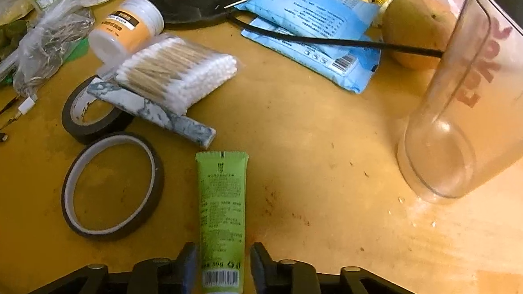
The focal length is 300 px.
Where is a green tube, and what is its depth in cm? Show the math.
Position in the image: (222, 171)
Edges: (200, 232), (244, 232)
Size in the image = 244 - 200 = 44 px
Physical size ≈ 2.5 cm
Depth = focal length × physical size / size in the image = 300 × 2.5 / 44 = 17.0 cm
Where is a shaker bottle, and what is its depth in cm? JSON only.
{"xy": [475, 120], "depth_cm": 10.8}
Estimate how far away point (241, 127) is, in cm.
21.5
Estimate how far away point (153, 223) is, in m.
0.20
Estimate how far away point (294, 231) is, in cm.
18.3
